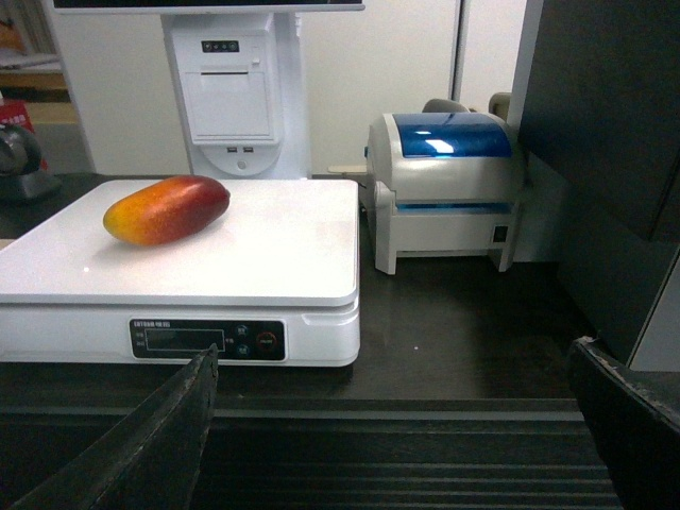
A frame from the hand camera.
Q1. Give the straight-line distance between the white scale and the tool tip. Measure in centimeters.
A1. 35.4

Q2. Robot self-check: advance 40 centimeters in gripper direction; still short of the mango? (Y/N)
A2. N

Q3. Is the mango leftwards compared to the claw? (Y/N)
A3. Y

